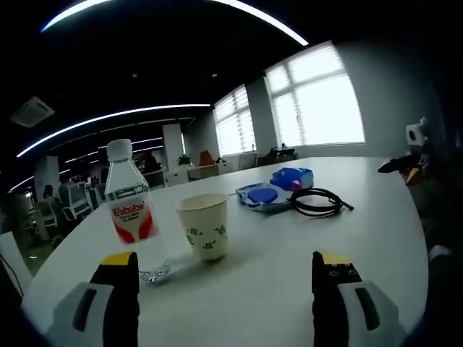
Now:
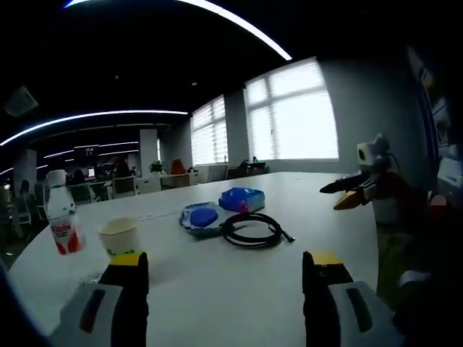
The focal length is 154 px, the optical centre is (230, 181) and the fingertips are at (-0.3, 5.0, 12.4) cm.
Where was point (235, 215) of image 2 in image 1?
[296, 191]
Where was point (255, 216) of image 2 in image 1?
[314, 191]
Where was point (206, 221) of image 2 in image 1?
[270, 198]
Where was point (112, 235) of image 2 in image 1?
[201, 209]
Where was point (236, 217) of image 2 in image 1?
[298, 193]
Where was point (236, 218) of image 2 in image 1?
[297, 193]
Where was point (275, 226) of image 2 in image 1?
[335, 198]
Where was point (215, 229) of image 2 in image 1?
[283, 204]
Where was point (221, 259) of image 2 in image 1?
[297, 230]
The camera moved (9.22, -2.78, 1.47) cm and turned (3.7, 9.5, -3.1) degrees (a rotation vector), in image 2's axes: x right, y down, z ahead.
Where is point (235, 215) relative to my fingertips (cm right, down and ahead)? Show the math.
Same point in image 1: (296, 191)
Lens distortion: too large to triangulate
Depth by eye ≈ 37.2 cm
Right of the camera = (x - centre x) · depth / focal length = (235 - 230) · 37.2 / 154 = 1.2 cm
Down from the camera = (y - centre y) · depth / focal length = (215 - 181) · 37.2 / 154 = 8.2 cm
From the fingertips = (right, down, depth) - fingertips = (1.2, 8.2, 37.2) - (-0.3, 5.0, 12.4) = (1.5, 3.2, 24.8) cm
If I closed now, would that point be between the fingertips? no
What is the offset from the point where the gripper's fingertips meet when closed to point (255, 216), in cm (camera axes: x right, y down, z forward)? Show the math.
Same point in image 1: (314, 191)
Lens distortion: too large to triangulate
Depth by eye ≈ 36.9 cm
Right of the camera ≈ 6.2 cm
Down from the camera ≈ 8.5 cm
From the fingertips = (right, down, depth) - fingertips = (6.2, 8.5, 36.9) - (-0.3, 5.0, 12.4) = (6.5, 3.5, 24.5) cm
If I closed now, would that point be between the fingertips? no
